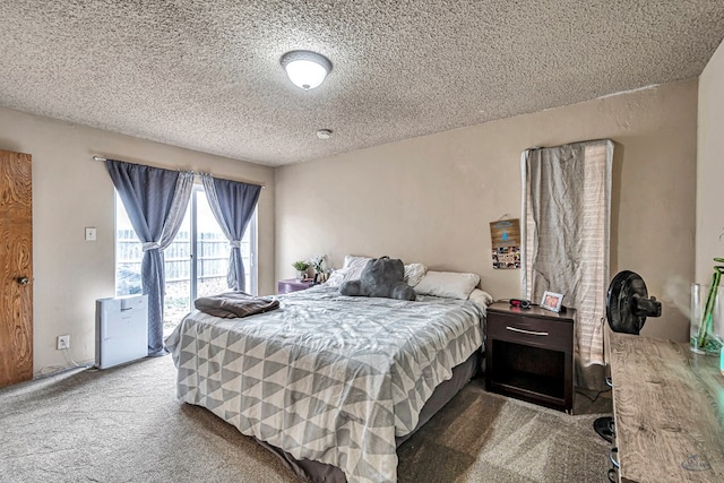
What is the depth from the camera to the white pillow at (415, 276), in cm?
338.1
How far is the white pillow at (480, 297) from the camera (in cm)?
293.6
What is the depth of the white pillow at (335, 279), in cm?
378.4
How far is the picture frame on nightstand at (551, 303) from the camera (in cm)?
252.0
